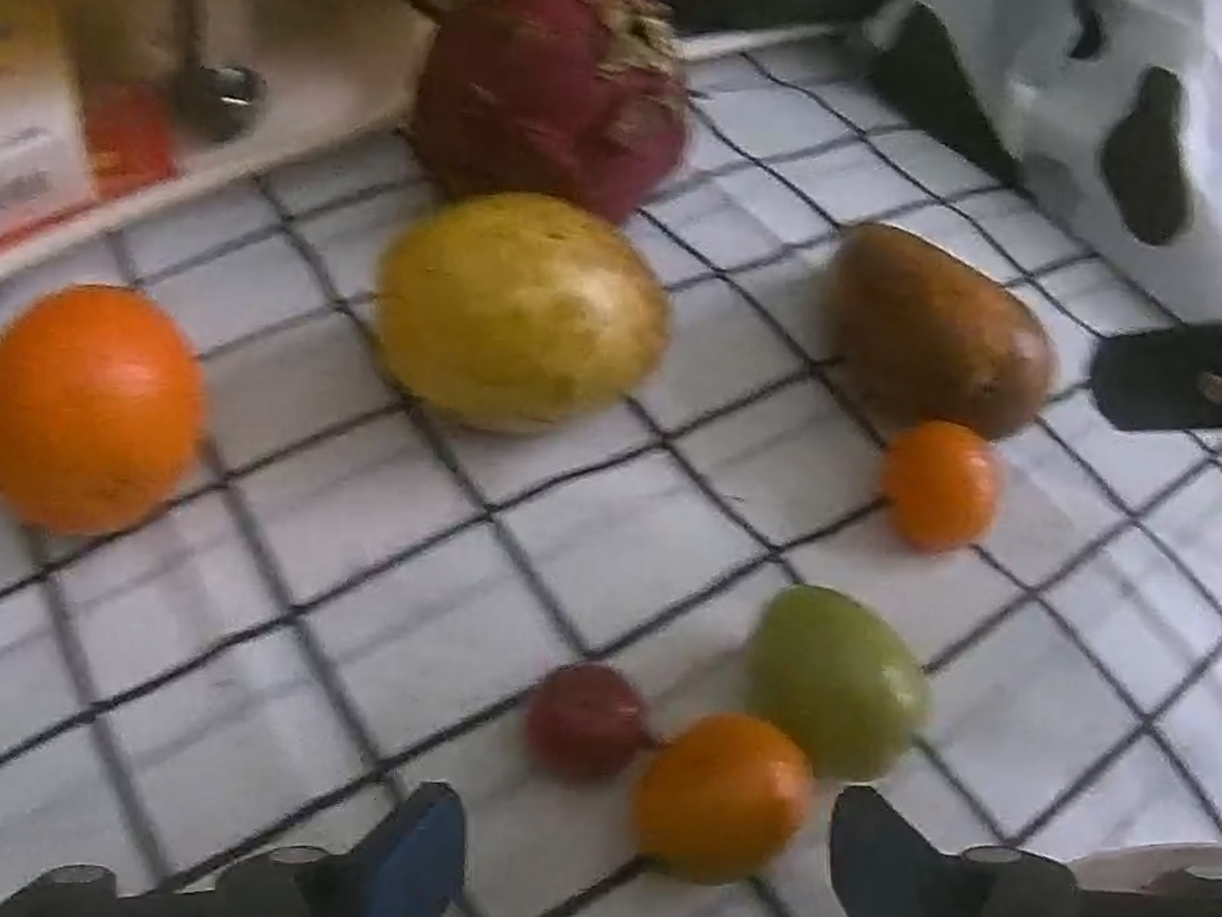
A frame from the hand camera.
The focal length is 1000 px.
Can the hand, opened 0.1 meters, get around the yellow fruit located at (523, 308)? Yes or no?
Yes.
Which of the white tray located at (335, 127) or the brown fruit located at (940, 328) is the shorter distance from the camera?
The brown fruit.
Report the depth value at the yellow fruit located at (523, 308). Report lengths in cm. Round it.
19 centimeters.
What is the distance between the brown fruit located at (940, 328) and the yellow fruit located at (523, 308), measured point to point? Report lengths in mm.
94 millimeters.
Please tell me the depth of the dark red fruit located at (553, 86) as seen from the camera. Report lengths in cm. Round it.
21 centimeters.
